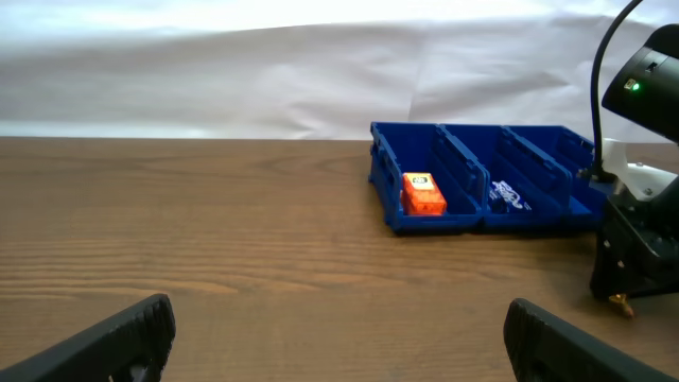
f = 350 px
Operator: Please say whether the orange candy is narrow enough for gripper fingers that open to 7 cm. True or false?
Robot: true
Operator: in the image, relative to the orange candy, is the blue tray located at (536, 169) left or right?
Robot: right
